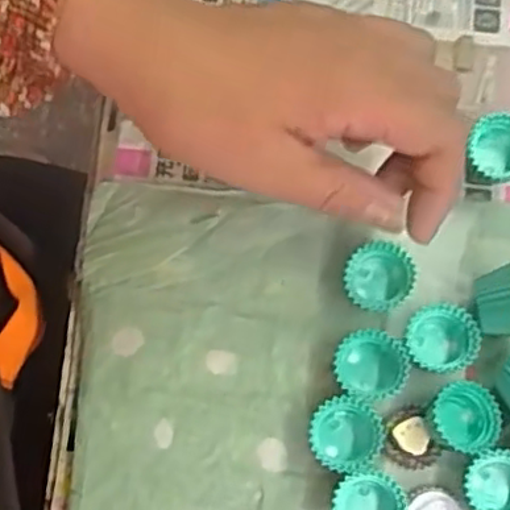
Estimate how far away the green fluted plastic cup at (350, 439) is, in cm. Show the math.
Edges: (345, 394), (345, 474)
Actual size ≈ 3.6 cm
Size in the image = 474 − 394 = 80 px
Focal length ≈ 780 px
Distance from the camera = focal length × actual size ÷ size in the image = 780 × 3.6 ÷ 80 = 35.1 cm
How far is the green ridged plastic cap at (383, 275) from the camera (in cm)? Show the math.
Edges: (342, 275), (416, 275)
Actual size ≈ 3.4 cm
Size in the image = 416 − 342 = 74 px
Distance from the camera = focal length × actual size ÷ size in the image = 780 × 3.4 ÷ 74 = 35.8 cm
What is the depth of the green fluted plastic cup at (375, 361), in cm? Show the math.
Edges: (331, 365), (410, 365)
Actual size ≈ 3.6 cm
Size in the image = 410 − 331 = 79 px
Distance from the camera = focal length × actual size ÷ size in the image = 780 × 3.6 ÷ 79 = 35.5 cm
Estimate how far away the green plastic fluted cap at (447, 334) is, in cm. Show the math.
Edges: (402, 338), (482, 338)
Actual size ≈ 3.6 cm
Size in the image = 482 − 402 = 80 px
Distance from the camera = focal length × actual size ÷ size in the image = 780 × 3.6 ÷ 80 = 35.1 cm
